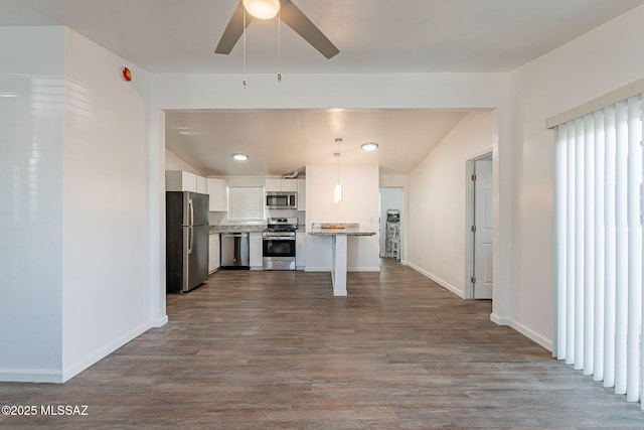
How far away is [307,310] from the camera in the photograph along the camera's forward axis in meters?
4.09

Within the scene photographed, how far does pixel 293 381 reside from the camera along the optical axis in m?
2.33

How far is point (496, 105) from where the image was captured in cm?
346

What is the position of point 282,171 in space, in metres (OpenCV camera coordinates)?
(-0.92, -1.00, 7.38)

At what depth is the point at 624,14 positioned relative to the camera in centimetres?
227

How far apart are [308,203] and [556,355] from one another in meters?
5.06

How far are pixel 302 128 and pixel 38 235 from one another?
12.1 ft

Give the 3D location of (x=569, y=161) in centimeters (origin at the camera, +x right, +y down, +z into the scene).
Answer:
(202, -44, 262)

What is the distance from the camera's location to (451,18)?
93.4 inches

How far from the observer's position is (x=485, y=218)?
15.4 feet

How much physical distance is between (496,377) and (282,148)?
4851 millimetres

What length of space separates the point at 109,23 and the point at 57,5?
31 centimetres

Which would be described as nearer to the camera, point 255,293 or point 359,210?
point 255,293

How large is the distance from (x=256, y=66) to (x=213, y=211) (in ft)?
15.3

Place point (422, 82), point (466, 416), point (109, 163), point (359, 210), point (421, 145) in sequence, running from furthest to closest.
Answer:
1. point (359, 210)
2. point (421, 145)
3. point (422, 82)
4. point (109, 163)
5. point (466, 416)

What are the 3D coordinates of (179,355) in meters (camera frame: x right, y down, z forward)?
(-1.23, 1.22, 2.76)

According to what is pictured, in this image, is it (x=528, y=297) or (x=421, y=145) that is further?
(x=421, y=145)

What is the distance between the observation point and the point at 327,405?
6.66 ft

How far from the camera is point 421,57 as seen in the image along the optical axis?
3.04 meters

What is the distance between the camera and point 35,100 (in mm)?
2385

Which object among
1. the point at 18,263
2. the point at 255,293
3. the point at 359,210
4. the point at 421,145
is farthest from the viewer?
the point at 359,210

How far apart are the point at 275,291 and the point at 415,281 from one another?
102 inches
